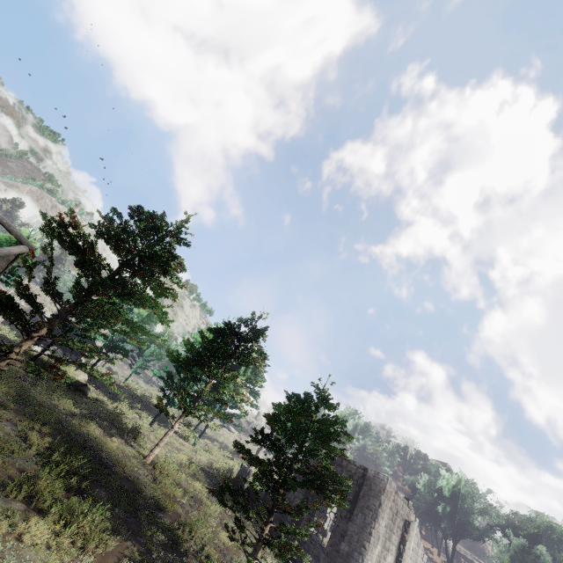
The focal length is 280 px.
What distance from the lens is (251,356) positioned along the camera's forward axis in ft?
68.2

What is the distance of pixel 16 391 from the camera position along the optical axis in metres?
13.6

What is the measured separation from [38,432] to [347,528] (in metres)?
16.6

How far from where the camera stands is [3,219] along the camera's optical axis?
16.9 metres

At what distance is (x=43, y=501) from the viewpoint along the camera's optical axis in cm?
788

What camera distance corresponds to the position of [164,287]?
13.4m

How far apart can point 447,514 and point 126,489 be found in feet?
163

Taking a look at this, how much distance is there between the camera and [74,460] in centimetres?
1059

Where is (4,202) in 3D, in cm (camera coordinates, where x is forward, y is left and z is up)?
(6931, 6812, 1939)

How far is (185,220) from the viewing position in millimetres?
14289

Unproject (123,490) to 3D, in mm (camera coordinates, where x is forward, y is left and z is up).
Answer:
(11555, 6481, -8576)

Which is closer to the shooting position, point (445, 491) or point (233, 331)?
point (233, 331)

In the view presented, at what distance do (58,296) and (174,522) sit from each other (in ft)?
35.1

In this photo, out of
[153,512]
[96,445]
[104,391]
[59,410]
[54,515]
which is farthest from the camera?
[104,391]

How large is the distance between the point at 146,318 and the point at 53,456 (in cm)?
2440

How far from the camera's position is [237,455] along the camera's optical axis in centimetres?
3228

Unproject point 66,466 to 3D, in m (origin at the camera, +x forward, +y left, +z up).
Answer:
(10.13, 7.74, -6.67)

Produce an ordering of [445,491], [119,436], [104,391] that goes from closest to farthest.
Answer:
[119,436] < [104,391] < [445,491]

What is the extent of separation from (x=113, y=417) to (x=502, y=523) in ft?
183

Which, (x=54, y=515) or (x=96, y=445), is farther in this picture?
(x=96, y=445)

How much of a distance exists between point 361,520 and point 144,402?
2618cm

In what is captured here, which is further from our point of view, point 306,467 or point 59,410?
point 59,410

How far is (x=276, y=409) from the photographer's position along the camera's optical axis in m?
12.0
